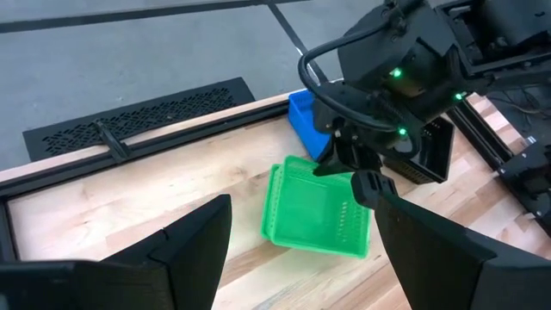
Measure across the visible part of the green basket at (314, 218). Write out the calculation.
Actual span ~ 15.4 cm
Edge pixels: (266, 198), (368, 213)
Span in pixels = sqrt((368 - 266)**2 + (213 - 198)**2) = 103 px
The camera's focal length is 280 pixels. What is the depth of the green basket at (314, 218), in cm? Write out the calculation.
Distance from the camera = focal length * actual span / span in pixels = 280 * 15.4 / 103 = 41.9 cm
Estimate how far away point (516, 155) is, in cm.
66.6
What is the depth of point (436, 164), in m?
0.558
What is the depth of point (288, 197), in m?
0.432
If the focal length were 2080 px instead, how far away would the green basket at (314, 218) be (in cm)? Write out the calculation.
Distance from the camera = focal length * actual span / span in pixels = 2080 * 15.4 / 103 = 311.0 cm
